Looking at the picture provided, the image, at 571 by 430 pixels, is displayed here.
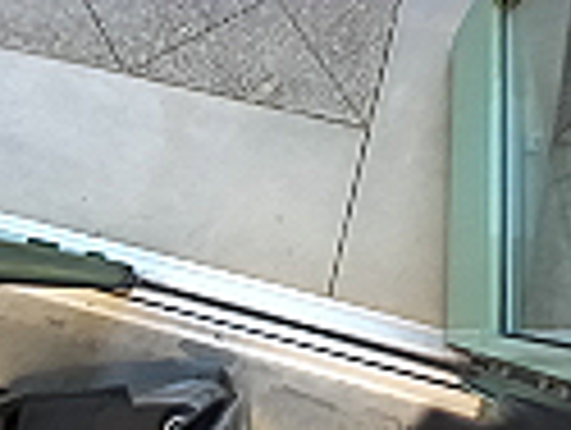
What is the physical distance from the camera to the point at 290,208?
1.174m

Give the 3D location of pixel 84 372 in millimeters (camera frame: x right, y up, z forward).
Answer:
(-539, -426, 1158)

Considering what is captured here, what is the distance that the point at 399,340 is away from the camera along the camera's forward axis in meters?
1.081

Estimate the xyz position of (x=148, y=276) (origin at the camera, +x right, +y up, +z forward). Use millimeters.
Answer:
(-383, -174, 1196)

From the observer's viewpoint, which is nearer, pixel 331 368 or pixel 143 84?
pixel 331 368

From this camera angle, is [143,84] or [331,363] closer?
[331,363]

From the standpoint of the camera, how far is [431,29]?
130.5cm

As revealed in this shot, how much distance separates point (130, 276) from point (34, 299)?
303mm

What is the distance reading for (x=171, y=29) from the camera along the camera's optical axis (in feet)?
4.262

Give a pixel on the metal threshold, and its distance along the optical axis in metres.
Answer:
(276,295), 1.145 metres

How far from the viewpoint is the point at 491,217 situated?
0.790 metres

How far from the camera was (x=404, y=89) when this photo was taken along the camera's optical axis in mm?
1259

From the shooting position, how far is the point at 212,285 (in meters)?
1.170

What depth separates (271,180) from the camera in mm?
1195

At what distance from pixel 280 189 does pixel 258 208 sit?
0.274 ft

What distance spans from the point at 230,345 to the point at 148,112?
72.7 cm

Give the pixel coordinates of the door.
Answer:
(477, 198)

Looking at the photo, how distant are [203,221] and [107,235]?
27.3 centimetres
